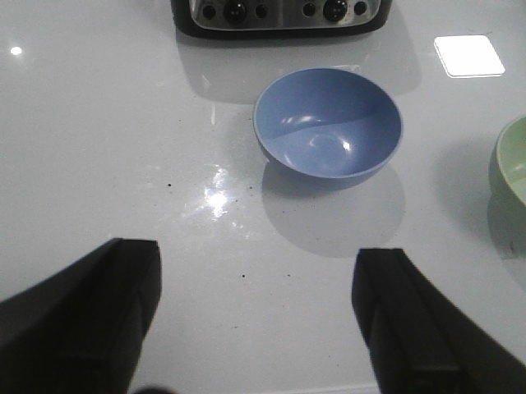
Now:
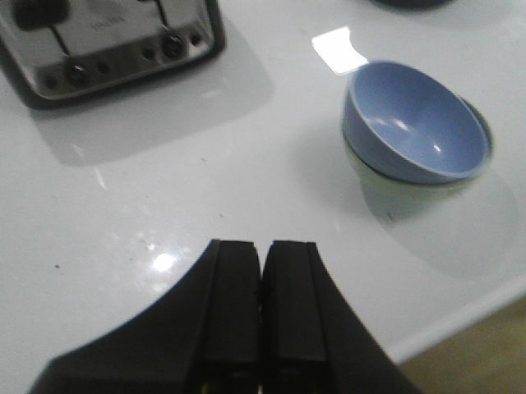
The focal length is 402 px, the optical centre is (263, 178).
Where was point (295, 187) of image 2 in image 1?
[416, 188]
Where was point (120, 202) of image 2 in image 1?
[239, 144]
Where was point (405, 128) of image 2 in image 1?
out of view
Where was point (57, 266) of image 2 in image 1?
[169, 184]
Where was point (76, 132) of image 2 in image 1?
[215, 66]
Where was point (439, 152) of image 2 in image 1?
out of view
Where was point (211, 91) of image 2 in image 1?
[353, 64]
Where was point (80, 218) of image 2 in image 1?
[200, 147]
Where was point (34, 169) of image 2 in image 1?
[170, 88]
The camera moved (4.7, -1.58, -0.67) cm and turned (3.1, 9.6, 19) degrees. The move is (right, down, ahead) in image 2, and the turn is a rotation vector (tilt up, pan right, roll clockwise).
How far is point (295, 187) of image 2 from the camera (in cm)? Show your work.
Same point in image 1: (416, 188)
Lens distortion: small
With the camera's turn undone = (416, 188) rotated by (-3.1, -9.6, -19) degrees = (343, 171)
Disparity in x = 343 − 295 = 48 px
Pixels from centre = 343 − 263 = 80 px
Depth = (focal length × move right − pixels from centre × move ahead) / disparity = (402 × 4.7 − 80 × (-0.67)) / 48 = (1889.4 − (-53.6)) / 48 = 1943 / 48 = 40.5 cm
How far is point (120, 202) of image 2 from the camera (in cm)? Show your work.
Same point in image 1: (239, 144)
Lens distortion: small
With the camera's turn undone = (239, 144) rotated by (-3.1, -9.6, -19) degrees = (165, 186)
Disparity in x = 165 − 120 = 45 px
Pixels from centre = 165 − 263 = -98 px
Depth = (focal length × move right − pixels from centre × move ahead) / disparity = (402 × 4.7 − (-98) × (-0.67)) / 45 = (1889.4 − 65.66) / 45 = 1823.74 / 45 = 40.5 cm
